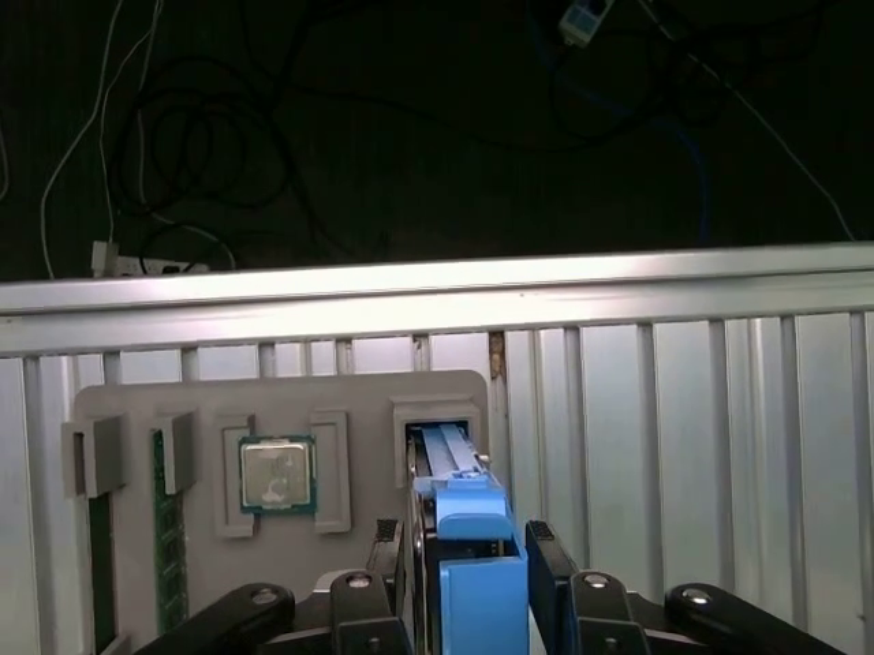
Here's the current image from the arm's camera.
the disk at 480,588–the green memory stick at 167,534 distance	0.192 m.
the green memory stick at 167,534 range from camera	0.252 m.
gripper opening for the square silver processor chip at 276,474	0.036 m.
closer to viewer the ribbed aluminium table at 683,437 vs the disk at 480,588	The disk.
